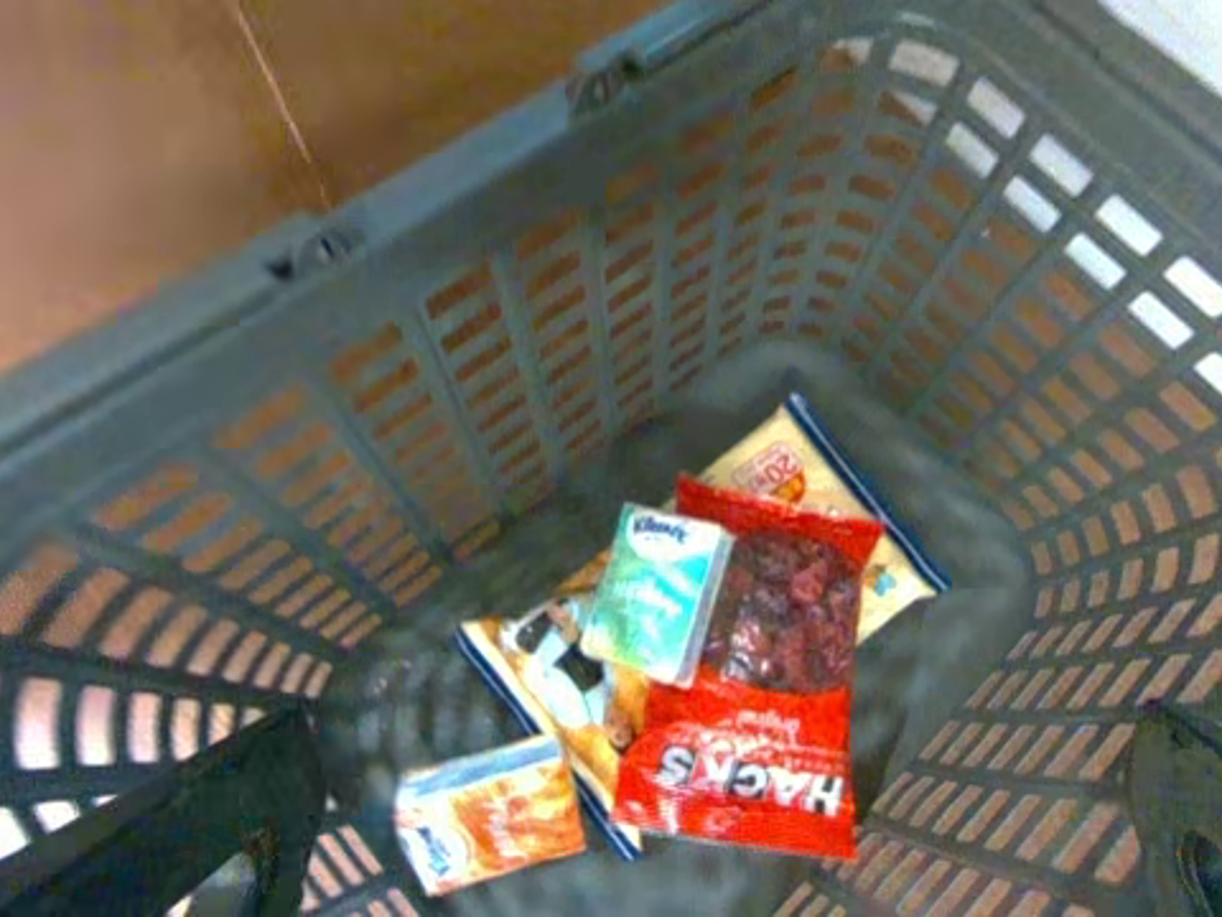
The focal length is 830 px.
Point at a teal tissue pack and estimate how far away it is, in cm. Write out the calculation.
Location: (655, 592)
Endpoints: (634, 667), (682, 517)
Size in pixels = sqrt((682 - 634)^2 + (667 - 517)^2) = 157 px
Actual size ≈ 7.0 cm
Distance from the camera = focal length * actual size / size in pixels = 830 * 7.0 / 157 = 37.0 cm
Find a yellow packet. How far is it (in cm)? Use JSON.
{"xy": [790, 480], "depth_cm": 44.8}
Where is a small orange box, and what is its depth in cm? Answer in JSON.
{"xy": [487, 816], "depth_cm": 36.3}
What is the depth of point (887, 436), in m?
0.493
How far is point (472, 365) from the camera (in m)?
0.306
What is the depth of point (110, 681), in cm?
26.0
